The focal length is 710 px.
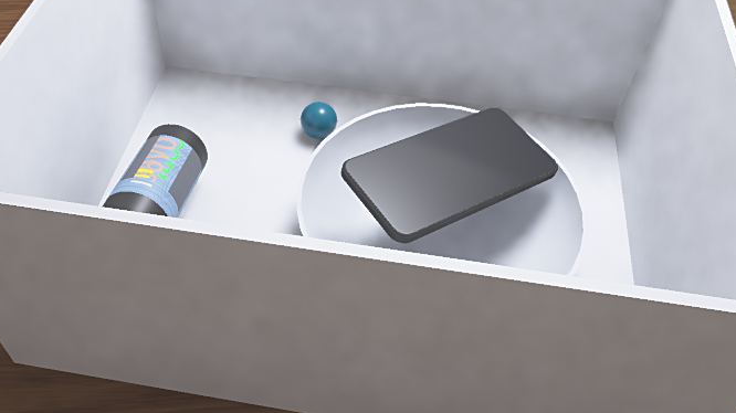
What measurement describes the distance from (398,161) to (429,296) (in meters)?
0.167

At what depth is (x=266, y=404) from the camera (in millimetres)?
432

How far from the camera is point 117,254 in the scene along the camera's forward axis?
32.6 cm

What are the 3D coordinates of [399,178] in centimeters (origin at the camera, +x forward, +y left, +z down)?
(46.0, -2.0, -1.8)

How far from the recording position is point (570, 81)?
0.584 m

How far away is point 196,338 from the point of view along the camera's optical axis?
37.9cm

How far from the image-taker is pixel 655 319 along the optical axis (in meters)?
0.307

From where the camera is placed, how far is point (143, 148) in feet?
1.622

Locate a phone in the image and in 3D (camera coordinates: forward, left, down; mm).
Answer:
[447,173], at (472, -51, -21)

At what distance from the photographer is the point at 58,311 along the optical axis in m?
0.378

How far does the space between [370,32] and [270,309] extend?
0.979 feet

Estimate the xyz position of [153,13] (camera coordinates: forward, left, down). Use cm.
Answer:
(57.5, 17.7, -15.9)

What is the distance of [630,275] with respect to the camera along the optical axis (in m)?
0.511

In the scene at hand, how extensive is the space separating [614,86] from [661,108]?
0.284ft

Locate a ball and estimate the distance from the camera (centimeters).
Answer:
(318, 120), 55.5 centimeters
